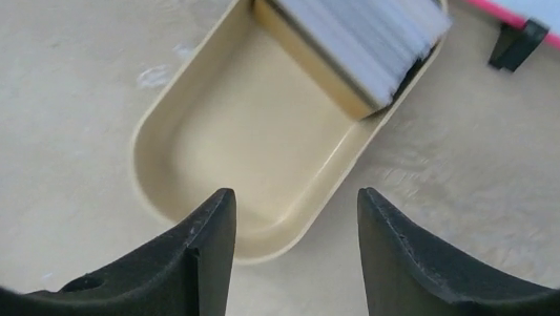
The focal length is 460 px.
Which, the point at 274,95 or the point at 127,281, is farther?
the point at 274,95

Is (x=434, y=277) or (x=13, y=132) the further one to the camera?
(x=13, y=132)

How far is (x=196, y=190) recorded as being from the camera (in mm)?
273

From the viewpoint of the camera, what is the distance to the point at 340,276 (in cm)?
28.1

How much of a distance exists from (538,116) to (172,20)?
236 mm

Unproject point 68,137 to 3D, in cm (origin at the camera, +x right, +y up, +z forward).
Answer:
(-12.3, 1.2, 27.1)

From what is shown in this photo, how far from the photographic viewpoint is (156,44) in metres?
0.272

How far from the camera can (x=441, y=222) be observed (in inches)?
11.16

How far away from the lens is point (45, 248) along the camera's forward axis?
272mm

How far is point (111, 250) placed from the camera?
274 millimetres

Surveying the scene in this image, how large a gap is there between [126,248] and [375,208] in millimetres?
198

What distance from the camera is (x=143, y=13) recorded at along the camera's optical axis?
0.271 metres

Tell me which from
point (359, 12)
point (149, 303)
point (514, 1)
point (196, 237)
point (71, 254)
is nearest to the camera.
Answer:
point (149, 303)

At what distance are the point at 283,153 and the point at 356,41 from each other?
0.278 ft

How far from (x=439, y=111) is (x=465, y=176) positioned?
1.75 inches

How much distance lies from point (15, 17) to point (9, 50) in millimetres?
20

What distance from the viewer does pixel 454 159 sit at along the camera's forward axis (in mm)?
282

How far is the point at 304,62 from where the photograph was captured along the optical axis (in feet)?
0.856

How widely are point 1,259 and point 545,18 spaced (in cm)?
34.3

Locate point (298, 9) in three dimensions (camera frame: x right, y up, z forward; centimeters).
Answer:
(0.9, 7.1, 21.8)

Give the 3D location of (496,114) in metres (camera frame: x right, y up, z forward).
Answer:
(0.138, 0.027, 0.283)

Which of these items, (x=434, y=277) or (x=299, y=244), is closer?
(x=434, y=277)

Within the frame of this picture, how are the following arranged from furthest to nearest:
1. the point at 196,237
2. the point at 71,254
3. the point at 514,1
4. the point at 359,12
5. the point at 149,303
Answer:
the point at 71,254
the point at 514,1
the point at 359,12
the point at 196,237
the point at 149,303
